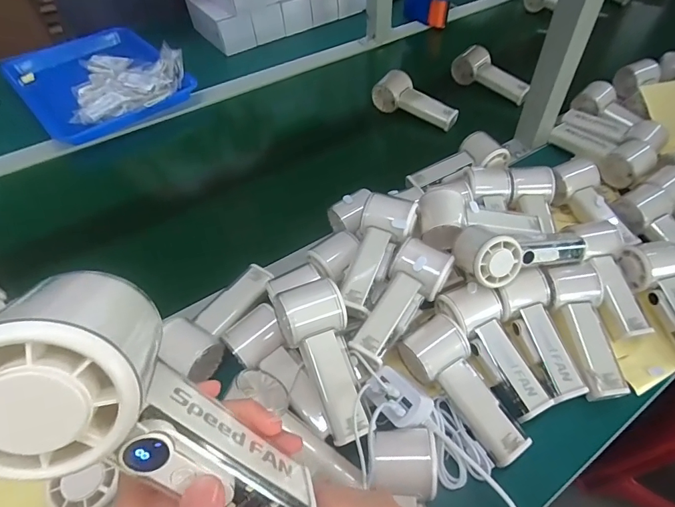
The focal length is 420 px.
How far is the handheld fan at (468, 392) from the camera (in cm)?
42.8
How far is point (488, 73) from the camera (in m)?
0.762
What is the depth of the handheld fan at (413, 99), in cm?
73.1
